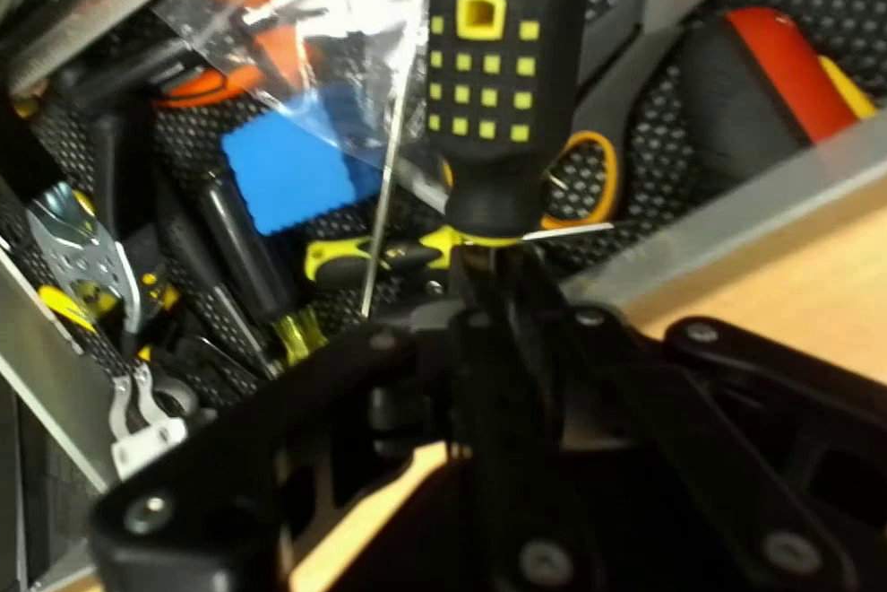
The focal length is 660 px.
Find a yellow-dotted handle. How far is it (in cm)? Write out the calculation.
Pixel: (505, 92)
Endpoints: (427, 89), (574, 100)
Apparent span = √((574 − 427)² + (100 − 89)²) = 147 px
True span ≈ 3.1 cm
Depth = focal length × true span ÷ apparent span = 660 × 3.1 ÷ 147 = 13.9 cm
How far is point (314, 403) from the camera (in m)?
0.103
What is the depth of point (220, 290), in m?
0.330
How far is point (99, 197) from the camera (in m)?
0.323
